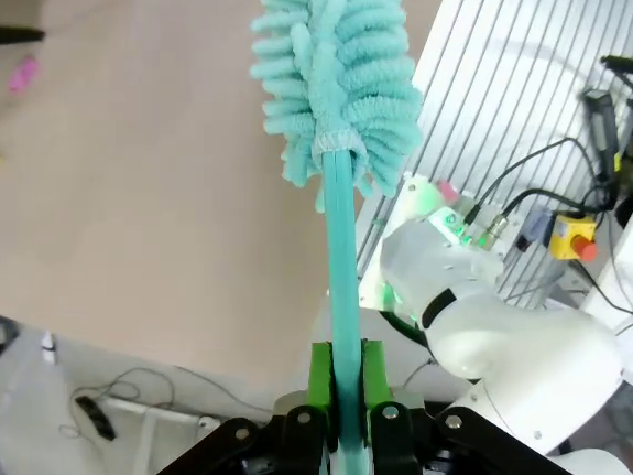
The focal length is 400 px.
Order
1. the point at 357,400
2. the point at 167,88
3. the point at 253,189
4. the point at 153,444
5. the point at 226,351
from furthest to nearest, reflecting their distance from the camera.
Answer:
the point at 153,444 → the point at 226,351 → the point at 253,189 → the point at 167,88 → the point at 357,400

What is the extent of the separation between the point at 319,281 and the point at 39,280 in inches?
14.81

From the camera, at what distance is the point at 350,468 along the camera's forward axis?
0.122 m

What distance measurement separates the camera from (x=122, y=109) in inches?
14.46

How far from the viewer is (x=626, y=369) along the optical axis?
0.663 m

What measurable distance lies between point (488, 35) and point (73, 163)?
0.576 metres

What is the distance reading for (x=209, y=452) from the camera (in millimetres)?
89

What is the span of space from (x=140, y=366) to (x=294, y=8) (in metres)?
1.844

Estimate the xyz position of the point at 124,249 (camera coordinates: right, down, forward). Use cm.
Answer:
(-22.7, 1.3, 43.7)

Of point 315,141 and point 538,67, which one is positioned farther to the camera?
point 538,67

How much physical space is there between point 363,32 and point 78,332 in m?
0.544

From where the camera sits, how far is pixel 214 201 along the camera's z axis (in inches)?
16.73

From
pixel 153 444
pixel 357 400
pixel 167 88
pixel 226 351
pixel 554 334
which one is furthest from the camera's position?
pixel 153 444

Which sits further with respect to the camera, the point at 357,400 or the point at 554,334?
the point at 554,334

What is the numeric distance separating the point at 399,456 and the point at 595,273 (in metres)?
0.738

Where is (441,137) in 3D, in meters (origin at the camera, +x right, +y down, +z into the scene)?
(0.186, -0.150, 0.565)

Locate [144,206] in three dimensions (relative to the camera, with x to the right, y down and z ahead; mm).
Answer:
(-191, -35, 417)

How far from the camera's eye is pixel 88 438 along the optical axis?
1.883 meters

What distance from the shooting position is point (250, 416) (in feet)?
6.051

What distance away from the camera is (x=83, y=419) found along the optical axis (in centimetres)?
180.8

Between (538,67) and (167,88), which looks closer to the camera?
(167,88)

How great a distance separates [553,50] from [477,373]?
50.7cm

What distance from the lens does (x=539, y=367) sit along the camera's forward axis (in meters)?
0.301
